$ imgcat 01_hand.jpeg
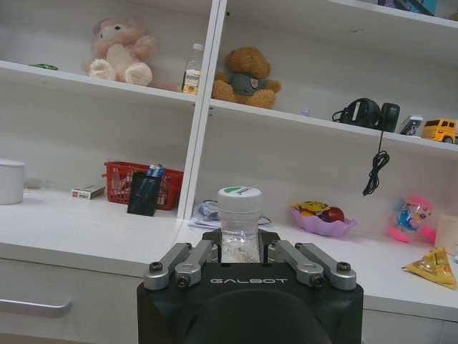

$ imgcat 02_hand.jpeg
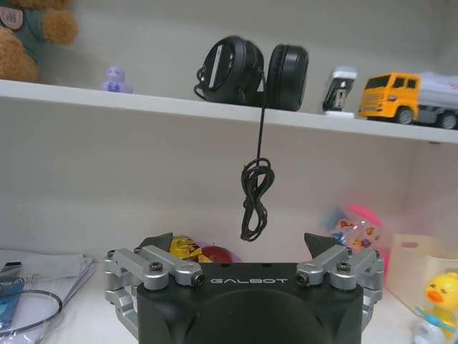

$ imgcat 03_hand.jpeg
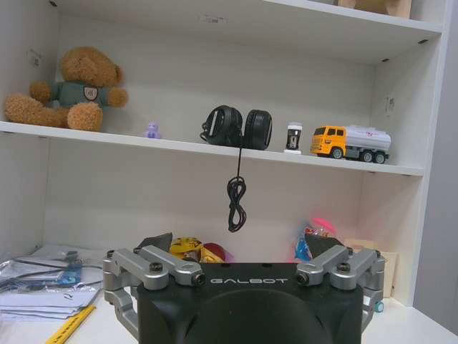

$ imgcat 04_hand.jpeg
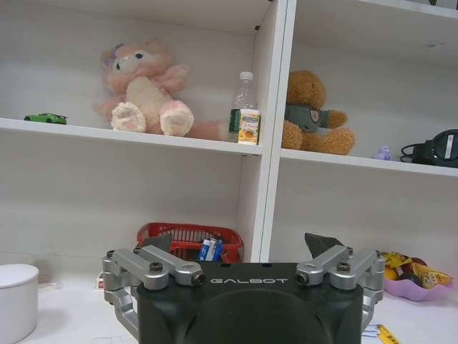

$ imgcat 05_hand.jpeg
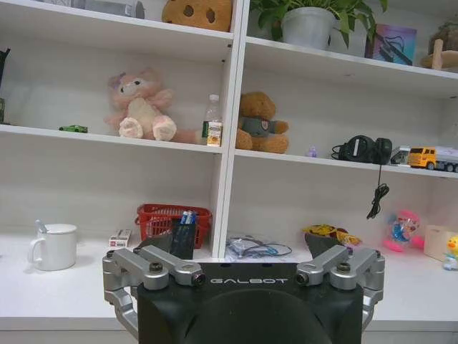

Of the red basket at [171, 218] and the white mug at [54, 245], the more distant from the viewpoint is the red basket.
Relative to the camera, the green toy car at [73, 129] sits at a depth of eighty-four centimetres.
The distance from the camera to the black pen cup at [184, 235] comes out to eighty-three centimetres.
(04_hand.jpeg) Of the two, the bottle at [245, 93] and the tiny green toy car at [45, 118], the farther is the bottle.
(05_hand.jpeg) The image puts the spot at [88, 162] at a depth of one hundred three centimetres.
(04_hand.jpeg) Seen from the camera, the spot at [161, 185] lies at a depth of eighty centimetres.
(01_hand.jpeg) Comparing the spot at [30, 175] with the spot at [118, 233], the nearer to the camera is the spot at [118, 233].
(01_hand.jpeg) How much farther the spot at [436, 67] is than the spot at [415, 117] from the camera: seventeen centimetres.
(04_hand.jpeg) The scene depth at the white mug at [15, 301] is forty-two centimetres.
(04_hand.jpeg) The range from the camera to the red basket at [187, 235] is eighty centimetres.
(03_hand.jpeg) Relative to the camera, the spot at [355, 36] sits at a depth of seventy-two centimetres.
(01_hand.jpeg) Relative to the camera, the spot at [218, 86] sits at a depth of eighty centimetres.
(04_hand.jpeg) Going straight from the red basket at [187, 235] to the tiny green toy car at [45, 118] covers forty-five centimetres.
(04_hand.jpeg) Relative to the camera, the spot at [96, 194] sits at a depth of seventy-eight centimetres.
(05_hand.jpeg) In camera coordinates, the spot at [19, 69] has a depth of ninety-eight centimetres.
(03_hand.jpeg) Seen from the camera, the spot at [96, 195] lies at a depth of eighty-one centimetres.
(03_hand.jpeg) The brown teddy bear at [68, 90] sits seventy centimetres from the camera.
